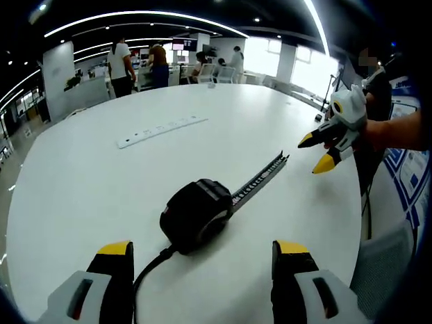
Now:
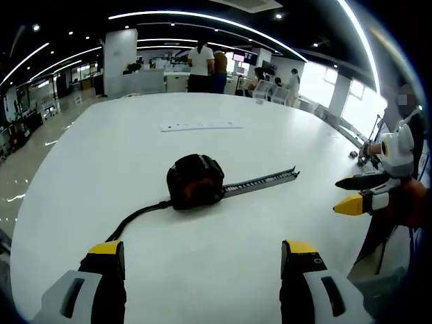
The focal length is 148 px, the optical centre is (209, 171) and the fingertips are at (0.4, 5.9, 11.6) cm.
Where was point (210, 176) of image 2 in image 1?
[223, 207]
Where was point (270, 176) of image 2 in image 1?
[264, 171]
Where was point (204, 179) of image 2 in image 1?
[217, 214]
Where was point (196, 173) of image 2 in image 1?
[205, 211]
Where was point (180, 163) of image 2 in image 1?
[175, 201]
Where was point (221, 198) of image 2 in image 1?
[229, 218]
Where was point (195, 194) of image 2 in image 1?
[205, 233]
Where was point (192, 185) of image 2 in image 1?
[204, 228]
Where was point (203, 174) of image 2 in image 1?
[215, 210]
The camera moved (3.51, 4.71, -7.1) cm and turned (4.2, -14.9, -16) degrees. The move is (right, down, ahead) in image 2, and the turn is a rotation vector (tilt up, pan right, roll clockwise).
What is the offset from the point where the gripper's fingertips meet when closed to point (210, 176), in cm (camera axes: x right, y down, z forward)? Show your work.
Match in image 1: (223, 207)
Lens distortion: small
Without the rotation = (223, 207) rotated by (-4.2, 14.9, 16) degrees = (251, 229)
Shift in y = 229 − 176 = 53 px
Pixels from centre = 229 − 171 = 58 px
Depth = (focal length × move down − pixels from centre × move ahead) / shift = (148 × 4.71 − 58 × (-7.1)) / 53 = (697.08 − (-411.8)) / 53 = 1108.88 / 53 = 20.9 cm
Right of the camera = (x − centre x) × depth / focal length = (210 − 209) × 20.9 / 148 = 0.1 cm
Down from the camera = (y − centre y) × depth / focal length = (176 − 171) × 20.9 / 148 = 0.7 cm
Offset = (right, down, depth) − fingertips = (0.1, 0.7, 20.9) − (0.4, 5.9, 11.6) = (-0.3, -5.2, 9.3) cm
Between the fingers? no
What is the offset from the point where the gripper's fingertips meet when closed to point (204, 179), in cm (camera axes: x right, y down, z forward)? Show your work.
Match in image 1: (217, 214)
Lens distortion: small
Without the rotation = (217, 214) rotated by (-4.2, 14.9, 16) degrees = (242, 234)
Shift in y = 234 − 179 = 55 px
Pixels from centre = 234 − 171 = 63 px
Depth = (focal length × move down − pixels from centre × move ahead) / shift = (148 × 4.71 − 63 × (-7.1)) / 55 = (697.08 − (-447.3)) / 55 = 1144.38 / 55 = 20.8 cm
Right of the camera = (x − centre x) × depth / focal length = (204 − 209) × 20.8 / 148 = -0.7 cm
Down from the camera = (y − centre y) × depth / focal length = (179 − 171) × 20.8 / 148 = 1.1 cm
Offset = (right, down, depth) − fingertips = (-0.7, 1.1, 20.8) − (0.4, 5.9, 11.6) = (-1.1, -4.8, 9.2) cm
Between the fingers? no
